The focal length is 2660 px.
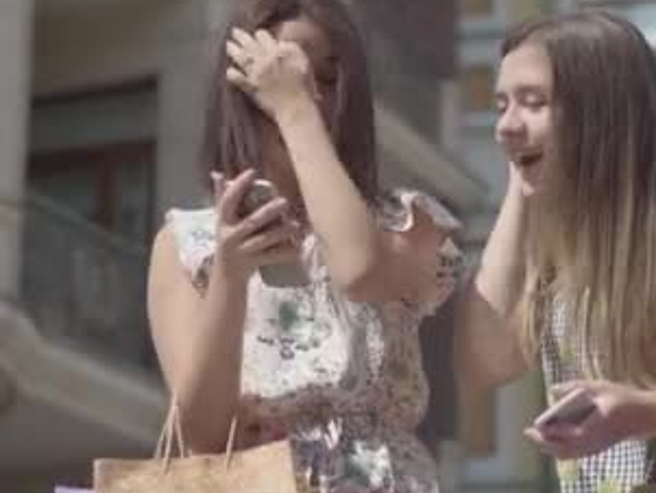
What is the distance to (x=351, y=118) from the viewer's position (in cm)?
430

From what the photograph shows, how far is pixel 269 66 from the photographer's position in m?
4.17

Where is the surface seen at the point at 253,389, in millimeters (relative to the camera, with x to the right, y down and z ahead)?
(-117, 225, 4196)

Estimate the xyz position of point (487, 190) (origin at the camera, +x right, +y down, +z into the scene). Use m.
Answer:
(1.55, -0.54, 25.88)

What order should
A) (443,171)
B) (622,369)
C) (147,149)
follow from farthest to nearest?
(443,171) > (147,149) > (622,369)

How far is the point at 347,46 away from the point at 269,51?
153mm

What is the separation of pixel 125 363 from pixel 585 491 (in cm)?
1261

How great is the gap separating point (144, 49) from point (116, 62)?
287 mm

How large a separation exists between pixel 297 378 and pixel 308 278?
0.18 m

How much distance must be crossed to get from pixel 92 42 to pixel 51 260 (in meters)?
2.76

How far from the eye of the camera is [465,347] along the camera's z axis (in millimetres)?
4449

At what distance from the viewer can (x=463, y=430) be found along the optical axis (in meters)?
27.2

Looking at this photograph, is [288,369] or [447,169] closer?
[288,369]

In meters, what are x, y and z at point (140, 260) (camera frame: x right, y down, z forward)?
(-1.22, 0.09, 17.44)

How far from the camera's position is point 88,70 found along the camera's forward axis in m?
18.9

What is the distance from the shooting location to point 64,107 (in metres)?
19.4

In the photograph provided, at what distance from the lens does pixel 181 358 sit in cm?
412

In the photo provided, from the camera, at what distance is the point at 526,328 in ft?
14.4

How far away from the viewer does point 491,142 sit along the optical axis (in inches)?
1089

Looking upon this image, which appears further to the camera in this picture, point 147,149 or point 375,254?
point 147,149

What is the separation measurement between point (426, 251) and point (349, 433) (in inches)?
12.6

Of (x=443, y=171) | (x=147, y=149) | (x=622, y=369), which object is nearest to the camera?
(x=622, y=369)
